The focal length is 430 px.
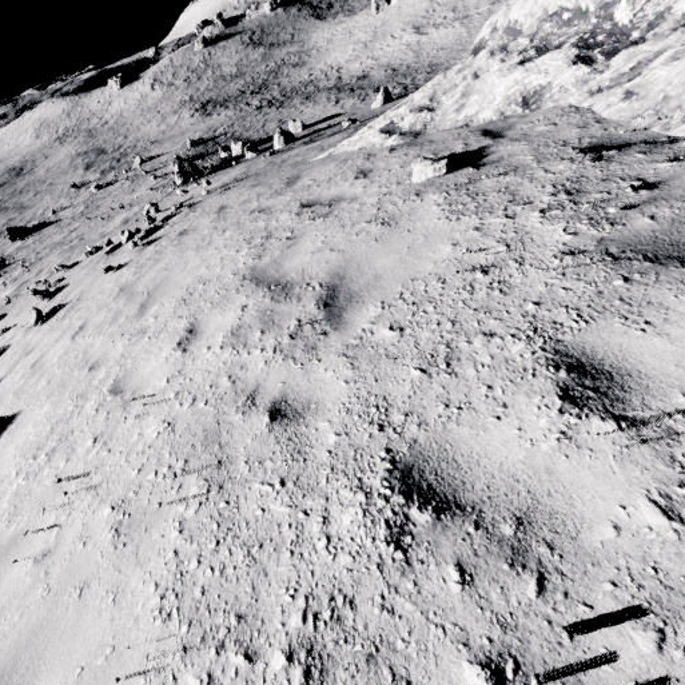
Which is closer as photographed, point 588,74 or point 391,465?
point 391,465

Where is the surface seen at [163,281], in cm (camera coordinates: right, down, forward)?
(-312, -104, 737)

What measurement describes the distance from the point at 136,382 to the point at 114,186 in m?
51.0

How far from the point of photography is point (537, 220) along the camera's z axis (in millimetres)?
3795

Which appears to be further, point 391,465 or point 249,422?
point 249,422

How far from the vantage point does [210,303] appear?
5.54 meters

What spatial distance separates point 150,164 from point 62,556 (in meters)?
55.7

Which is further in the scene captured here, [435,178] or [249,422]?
[435,178]

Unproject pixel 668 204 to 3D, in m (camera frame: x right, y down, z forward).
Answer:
(2.33, -0.97, 3.25)

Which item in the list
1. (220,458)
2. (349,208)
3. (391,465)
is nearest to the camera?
(391,465)

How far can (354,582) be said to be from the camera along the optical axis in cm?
202

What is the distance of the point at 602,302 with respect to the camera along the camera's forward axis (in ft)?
9.07

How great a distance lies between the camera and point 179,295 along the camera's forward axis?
6.33m

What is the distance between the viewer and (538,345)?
271 cm

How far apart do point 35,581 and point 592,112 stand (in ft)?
24.5

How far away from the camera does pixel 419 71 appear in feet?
152

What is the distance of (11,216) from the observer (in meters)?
52.6

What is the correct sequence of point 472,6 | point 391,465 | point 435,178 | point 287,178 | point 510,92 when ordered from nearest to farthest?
1. point 391,465
2. point 435,178
3. point 510,92
4. point 287,178
5. point 472,6

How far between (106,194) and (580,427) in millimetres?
52311

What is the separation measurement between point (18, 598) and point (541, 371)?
4.04 meters

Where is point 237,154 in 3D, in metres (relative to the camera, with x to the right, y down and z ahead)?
(-9.38, -16.38, 38.44)

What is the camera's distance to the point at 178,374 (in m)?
4.44

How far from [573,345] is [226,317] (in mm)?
3668
